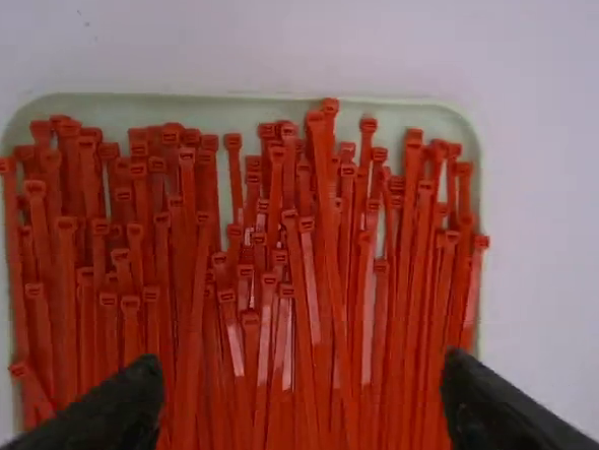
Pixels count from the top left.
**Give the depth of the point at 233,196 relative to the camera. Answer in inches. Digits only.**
8.9

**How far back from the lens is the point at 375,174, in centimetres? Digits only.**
23.9

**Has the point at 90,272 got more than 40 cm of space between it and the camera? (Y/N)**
N

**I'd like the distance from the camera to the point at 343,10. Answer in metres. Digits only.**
0.238

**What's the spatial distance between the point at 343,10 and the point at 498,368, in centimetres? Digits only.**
25.0

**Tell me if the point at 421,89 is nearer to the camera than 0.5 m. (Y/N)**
Y

